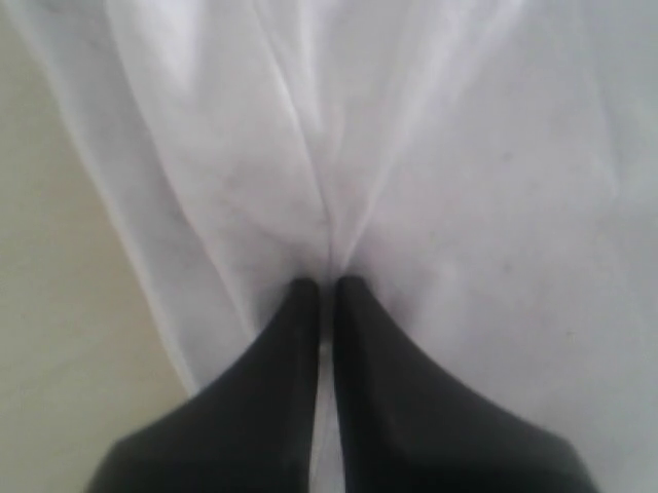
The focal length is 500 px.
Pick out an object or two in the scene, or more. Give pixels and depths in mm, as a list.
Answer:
- white T-shirt [442, 153]: 134 mm

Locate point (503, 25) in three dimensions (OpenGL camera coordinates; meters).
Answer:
(0.045, 0.051, -0.131)

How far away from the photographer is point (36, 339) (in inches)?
4.94

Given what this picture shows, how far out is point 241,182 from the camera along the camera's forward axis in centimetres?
12.5

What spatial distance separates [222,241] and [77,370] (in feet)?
0.160

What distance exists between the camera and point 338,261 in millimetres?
134

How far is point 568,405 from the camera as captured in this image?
0.155m

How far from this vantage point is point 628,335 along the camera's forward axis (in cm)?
15.5

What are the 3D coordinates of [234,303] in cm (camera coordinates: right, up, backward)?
(-2.4, -2.1, -13.0)

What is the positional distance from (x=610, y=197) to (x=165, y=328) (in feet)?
0.418

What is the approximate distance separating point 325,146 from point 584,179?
2.93 inches

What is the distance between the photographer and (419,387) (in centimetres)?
7.7

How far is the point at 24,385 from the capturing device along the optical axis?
127mm

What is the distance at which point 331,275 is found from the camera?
0.134 meters

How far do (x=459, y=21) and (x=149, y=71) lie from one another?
76 millimetres
